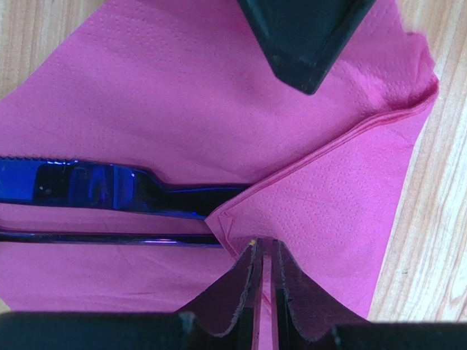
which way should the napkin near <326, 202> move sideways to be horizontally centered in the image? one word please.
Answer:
left
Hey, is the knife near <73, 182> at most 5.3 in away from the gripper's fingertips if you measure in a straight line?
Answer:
yep
